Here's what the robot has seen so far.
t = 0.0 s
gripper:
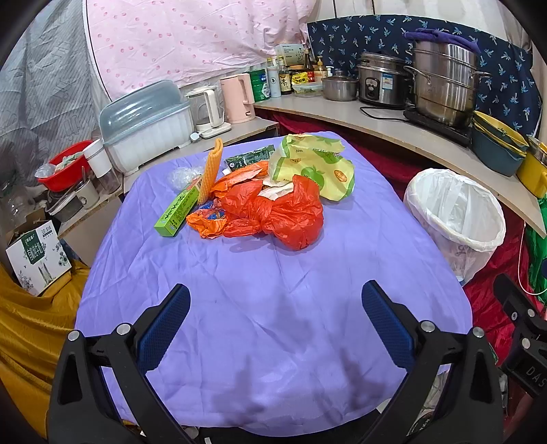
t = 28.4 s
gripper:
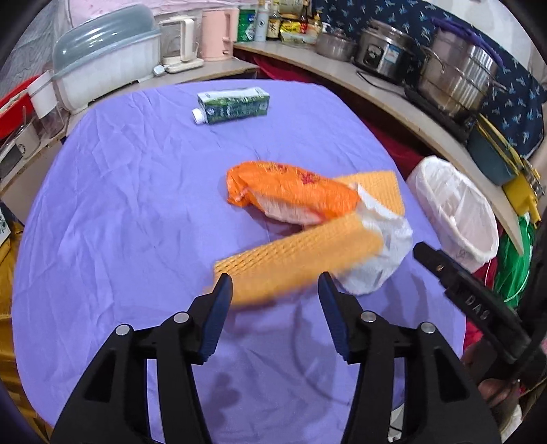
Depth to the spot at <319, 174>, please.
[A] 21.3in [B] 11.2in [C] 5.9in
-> B
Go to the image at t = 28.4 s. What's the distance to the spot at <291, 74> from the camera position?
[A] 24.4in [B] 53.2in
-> A
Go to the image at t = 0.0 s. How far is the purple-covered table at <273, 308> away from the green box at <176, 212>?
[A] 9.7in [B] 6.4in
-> A
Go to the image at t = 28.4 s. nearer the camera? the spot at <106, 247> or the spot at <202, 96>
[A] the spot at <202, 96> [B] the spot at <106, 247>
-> B
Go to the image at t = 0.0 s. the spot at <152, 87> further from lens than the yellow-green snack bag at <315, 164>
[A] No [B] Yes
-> B
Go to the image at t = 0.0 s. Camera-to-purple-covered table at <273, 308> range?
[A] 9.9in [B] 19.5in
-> A
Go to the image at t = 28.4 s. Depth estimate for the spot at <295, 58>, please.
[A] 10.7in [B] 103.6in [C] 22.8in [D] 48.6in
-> C
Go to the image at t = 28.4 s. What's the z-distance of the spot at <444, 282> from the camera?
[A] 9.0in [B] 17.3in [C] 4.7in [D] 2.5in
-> C
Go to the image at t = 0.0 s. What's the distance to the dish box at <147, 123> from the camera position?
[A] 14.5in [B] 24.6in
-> B
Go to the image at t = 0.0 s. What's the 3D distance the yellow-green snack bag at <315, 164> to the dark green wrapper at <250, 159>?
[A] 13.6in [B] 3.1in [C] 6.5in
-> C
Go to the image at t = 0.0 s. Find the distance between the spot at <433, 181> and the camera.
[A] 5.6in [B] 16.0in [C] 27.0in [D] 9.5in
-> B
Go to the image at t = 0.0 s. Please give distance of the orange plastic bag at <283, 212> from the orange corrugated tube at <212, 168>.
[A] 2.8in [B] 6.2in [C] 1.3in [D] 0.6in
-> B
